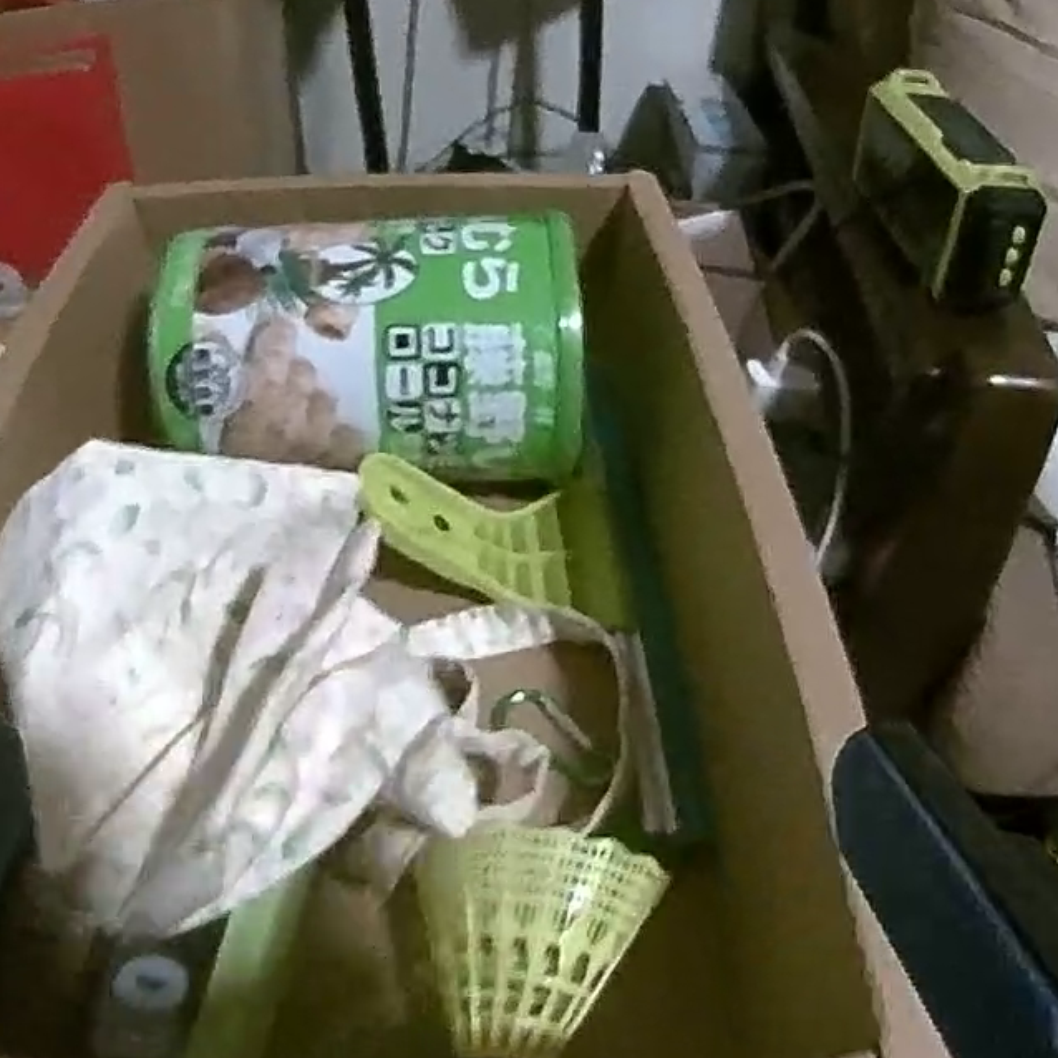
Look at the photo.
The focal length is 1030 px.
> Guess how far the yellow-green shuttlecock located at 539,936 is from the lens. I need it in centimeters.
21.7cm from the camera.
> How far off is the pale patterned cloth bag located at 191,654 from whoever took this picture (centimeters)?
25.8cm.
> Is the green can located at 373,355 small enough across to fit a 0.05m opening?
no
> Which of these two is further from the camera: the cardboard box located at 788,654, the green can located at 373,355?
My answer is the green can.
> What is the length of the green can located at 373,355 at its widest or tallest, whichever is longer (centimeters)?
Roughly 14.7cm at its longest.
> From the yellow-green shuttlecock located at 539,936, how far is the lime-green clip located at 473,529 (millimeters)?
Estimated: 167mm.
